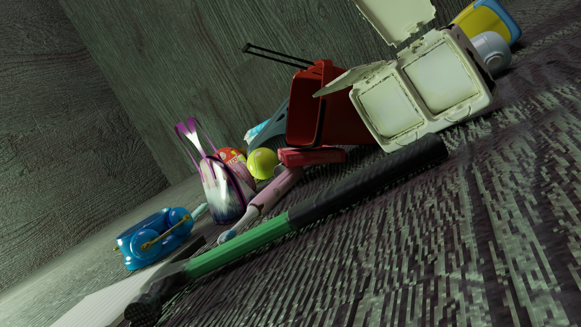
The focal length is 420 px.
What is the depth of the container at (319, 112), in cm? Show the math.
Opposite edges: (253, 140), (376, 140)
True span: about 17.4 cm
Span in the image = 376 - 253 = 123 px
Distance from the camera = focal length * true span / span in the image = 420 * 17.4 / 123 = 59.4 cm
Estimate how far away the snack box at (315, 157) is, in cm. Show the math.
Opposite edges: (278, 157), (345, 155)
True span: about 10.7 cm
Span in the image = sqrt((345 - 278)^2 + (157 - 155)^2) = 67 px
Distance from the camera = focal length * true span / span in the image = 420 * 10.7 / 67 = 67.1 cm
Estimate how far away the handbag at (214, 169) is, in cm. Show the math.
Opposite edges: (189, 117), (234, 220)
True span: about 17.7 cm
Span in the image = sqrt((234 - 189)^2 + (220 - 117)^2) = 112 px
Distance from the camera = focal length * true span / span in the image = 420 * 17.7 / 112 = 66.4 cm
